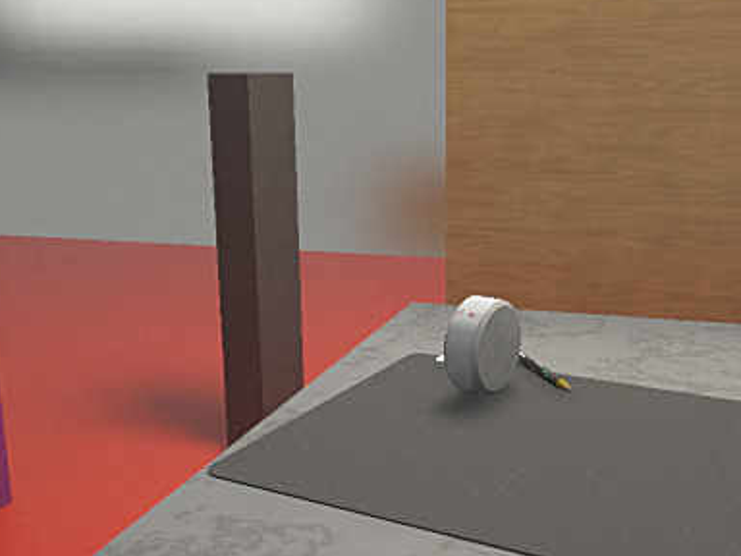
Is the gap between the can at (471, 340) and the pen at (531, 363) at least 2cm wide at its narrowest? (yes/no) yes
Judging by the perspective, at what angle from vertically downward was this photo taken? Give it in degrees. around 78°
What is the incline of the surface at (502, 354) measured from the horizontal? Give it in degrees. around 90°
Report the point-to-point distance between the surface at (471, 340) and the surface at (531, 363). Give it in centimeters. around 12cm
